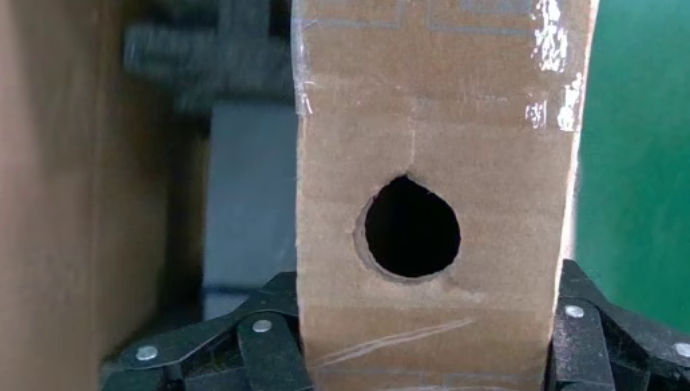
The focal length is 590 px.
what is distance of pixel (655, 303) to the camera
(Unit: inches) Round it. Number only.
19
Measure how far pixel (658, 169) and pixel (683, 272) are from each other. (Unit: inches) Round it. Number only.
4
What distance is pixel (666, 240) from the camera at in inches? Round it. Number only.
19
